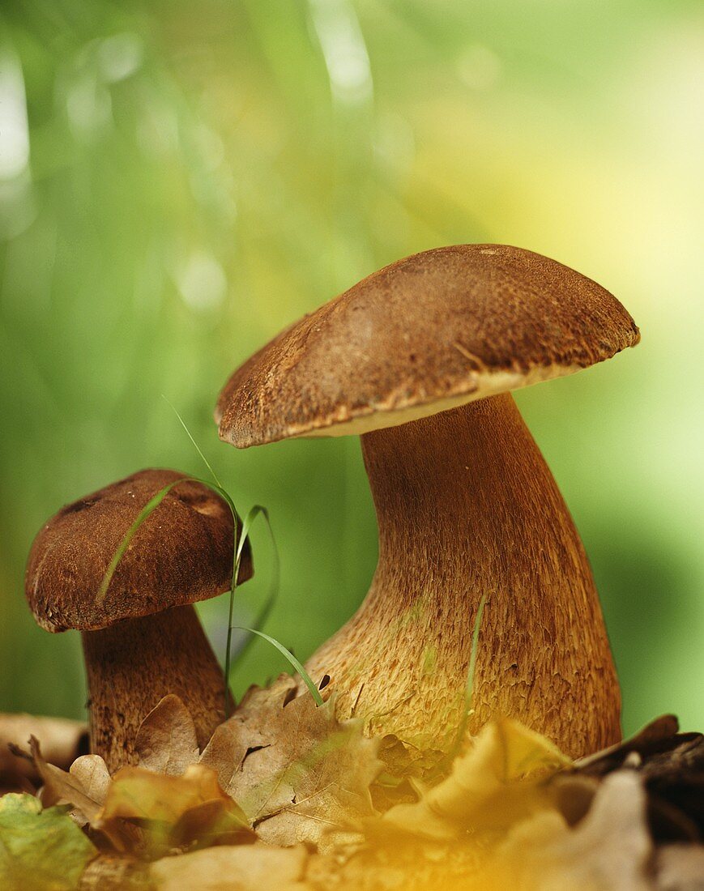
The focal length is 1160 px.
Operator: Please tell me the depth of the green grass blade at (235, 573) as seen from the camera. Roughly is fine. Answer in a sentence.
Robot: The green grass blade at (235, 573) lies at roughly 32 cm from the camera.
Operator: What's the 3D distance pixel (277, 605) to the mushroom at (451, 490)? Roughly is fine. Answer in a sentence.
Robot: The Euclidean distance from pixel (277, 605) to the mushroom at (451, 490) measures 13 cm.
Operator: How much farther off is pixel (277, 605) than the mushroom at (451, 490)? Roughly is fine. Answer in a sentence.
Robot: Along the optical axis, pixel (277, 605) is offset behind the mushroom at (451, 490) by 11 cm.
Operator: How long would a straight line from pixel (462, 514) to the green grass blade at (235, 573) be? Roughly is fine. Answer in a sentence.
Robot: Going straight from pixel (462, 514) to the green grass blade at (235, 573) covers 6 cm.
